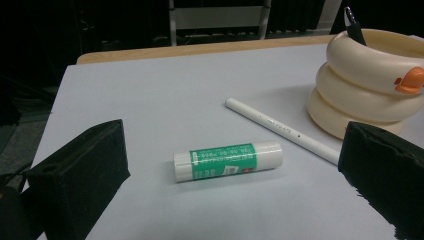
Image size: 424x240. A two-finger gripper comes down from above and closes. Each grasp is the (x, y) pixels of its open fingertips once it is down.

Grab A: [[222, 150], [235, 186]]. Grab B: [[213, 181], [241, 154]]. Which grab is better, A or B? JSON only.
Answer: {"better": "A", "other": "too_narrow"}

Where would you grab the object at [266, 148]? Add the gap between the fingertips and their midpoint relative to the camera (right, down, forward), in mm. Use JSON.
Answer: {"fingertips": [[193, 203], [230, 143]], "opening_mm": 75, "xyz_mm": [2, 44, 197]}

